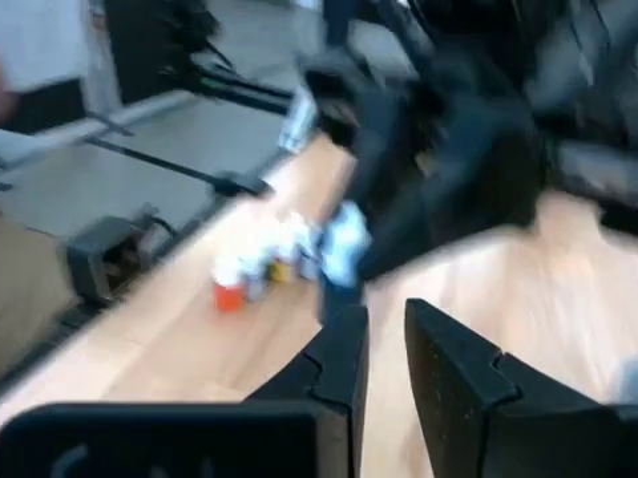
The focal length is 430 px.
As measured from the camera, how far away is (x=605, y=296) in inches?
15.71

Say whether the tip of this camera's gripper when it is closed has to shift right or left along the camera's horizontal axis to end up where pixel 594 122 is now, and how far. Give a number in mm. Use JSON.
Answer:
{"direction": "right", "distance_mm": 70}

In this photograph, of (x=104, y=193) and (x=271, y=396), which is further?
(x=104, y=193)

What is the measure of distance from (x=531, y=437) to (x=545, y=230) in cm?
50.5

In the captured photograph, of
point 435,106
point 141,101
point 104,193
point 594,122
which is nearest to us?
point 594,122

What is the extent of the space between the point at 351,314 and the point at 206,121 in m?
2.80

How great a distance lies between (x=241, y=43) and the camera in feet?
11.97

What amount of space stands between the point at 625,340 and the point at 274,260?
305 millimetres

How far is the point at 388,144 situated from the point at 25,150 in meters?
2.37

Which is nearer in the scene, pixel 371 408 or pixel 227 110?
pixel 371 408

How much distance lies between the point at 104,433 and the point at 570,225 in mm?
576

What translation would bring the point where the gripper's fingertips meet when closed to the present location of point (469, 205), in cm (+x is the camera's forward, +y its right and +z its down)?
(4.6, 3.8, -3.1)

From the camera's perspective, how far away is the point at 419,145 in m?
0.19

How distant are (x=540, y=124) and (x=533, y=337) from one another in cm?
24.5

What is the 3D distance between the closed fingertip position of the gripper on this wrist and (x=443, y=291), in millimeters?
285

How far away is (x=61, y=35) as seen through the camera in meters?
2.06

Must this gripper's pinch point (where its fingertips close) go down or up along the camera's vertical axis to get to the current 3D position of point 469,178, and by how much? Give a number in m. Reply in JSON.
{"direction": "up", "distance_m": 0.040}

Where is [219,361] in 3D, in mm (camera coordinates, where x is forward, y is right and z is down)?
(287, -65, 81)

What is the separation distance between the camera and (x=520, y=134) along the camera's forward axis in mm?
139

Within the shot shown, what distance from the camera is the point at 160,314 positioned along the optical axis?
315 millimetres

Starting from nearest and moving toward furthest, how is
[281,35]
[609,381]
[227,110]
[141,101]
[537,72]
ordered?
[537,72] < [609,381] < [141,101] < [227,110] < [281,35]

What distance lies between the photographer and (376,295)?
0.36 m

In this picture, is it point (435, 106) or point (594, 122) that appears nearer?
point (594, 122)

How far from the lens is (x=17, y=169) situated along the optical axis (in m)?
1.98

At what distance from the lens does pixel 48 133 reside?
2.18m

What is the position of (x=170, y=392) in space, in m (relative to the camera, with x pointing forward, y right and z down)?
(0.265, -0.089, 0.093)

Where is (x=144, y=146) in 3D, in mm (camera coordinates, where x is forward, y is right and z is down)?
(2321, -916, -486)
